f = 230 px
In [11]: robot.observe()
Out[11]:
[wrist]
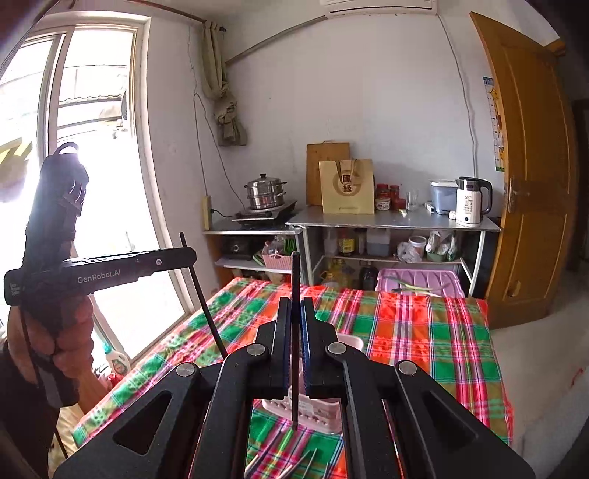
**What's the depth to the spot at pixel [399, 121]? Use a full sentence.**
The camera sees the spot at pixel [399, 121] at a depth of 1.19 m.

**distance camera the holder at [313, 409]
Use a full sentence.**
The camera depth at the holder at [313, 409] is 0.24 m.

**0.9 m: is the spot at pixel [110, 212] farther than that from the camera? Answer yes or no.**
Yes

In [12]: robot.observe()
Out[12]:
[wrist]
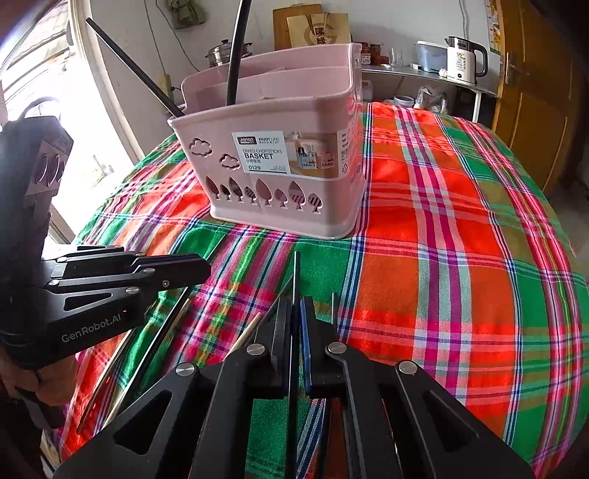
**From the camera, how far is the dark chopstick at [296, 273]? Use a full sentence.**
The z-distance from the camera to the dark chopstick at [296, 273] is 0.15 m.

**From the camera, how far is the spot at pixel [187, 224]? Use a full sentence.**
Along the camera's viewing axis, the spot at pixel [187, 224] is 0.22 m out.

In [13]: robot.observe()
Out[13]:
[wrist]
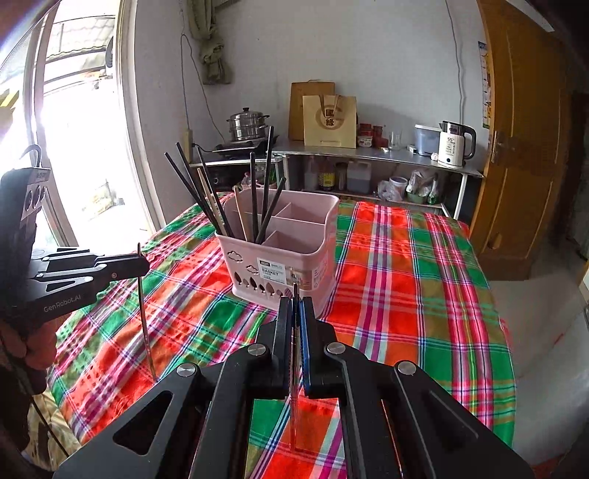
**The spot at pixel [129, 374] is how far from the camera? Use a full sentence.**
Looking through the camera, the spot at pixel [129, 374] is about 0.21 m away.

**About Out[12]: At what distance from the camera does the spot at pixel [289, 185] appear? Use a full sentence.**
The range from the camera to the spot at pixel [289, 185] is 0.16 m.

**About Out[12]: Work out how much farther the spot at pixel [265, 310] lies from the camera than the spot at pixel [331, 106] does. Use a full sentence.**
Measured from the camera, the spot at pixel [265, 310] sits behind the spot at pixel [331, 106] by 0.05 m.

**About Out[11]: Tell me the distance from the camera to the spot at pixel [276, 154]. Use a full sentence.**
The distance between the lens and the spot at pixel [276, 154] is 1.61 m.

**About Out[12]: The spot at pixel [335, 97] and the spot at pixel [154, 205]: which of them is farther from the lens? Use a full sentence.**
Of the two, the spot at pixel [335, 97] and the spot at pixel [154, 205], the farther is the spot at pixel [154, 205].

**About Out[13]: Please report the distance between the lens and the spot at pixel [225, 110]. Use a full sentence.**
The spot at pixel [225, 110] lies at roughly 1.53 m from the camera.

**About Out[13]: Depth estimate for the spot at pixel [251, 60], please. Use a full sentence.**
The spot at pixel [251, 60] lies at roughly 1.25 m from the camera.

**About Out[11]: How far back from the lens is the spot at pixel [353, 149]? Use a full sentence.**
In camera coordinates, the spot at pixel [353, 149] has a depth of 1.39 m.

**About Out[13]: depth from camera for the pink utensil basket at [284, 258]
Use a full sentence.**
In camera coordinates, the pink utensil basket at [284, 258] has a depth of 0.25 m.

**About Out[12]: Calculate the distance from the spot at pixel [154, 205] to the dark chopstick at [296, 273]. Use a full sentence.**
The spot at pixel [154, 205] and the dark chopstick at [296, 273] are 0.23 m apart.

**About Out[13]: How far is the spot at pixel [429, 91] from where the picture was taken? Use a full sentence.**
The depth of the spot at pixel [429, 91] is 1.01 m.

